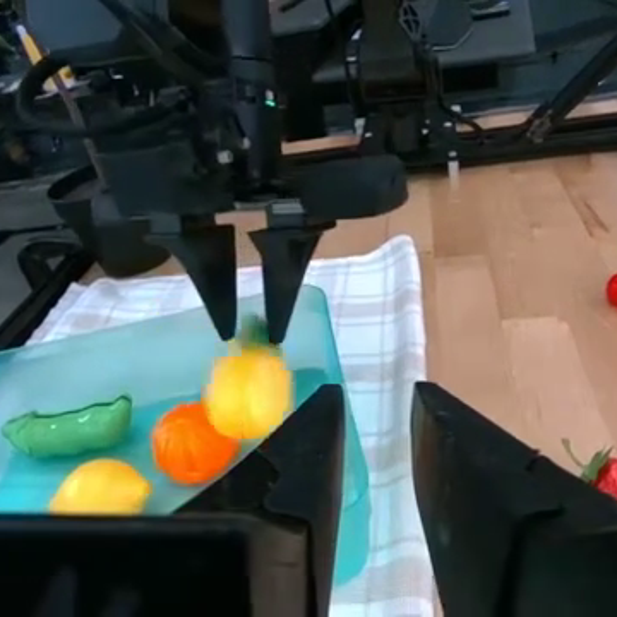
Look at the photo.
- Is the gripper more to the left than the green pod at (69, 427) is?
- No.
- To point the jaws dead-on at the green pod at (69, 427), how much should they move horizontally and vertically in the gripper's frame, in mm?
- Left: 182mm, down: 139mm.
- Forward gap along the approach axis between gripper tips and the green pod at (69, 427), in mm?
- 219mm.
